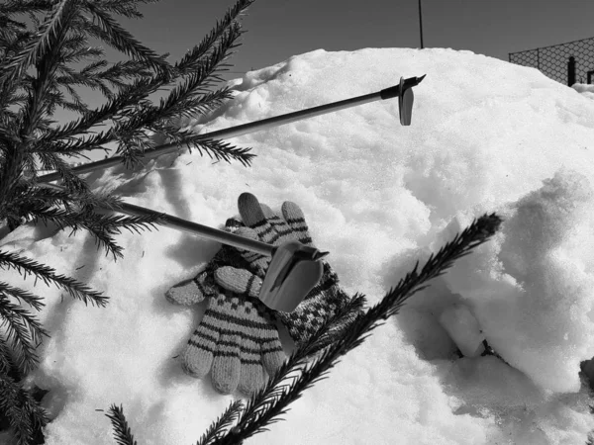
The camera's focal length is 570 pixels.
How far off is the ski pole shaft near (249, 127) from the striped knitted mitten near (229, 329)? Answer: 28.9 centimeters or so.
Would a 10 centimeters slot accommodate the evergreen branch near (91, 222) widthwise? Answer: yes
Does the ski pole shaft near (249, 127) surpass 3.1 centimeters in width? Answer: no
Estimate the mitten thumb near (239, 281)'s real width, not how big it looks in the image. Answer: 3.1 centimeters or so.
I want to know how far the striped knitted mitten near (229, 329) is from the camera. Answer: 71.7 centimeters, roughly.
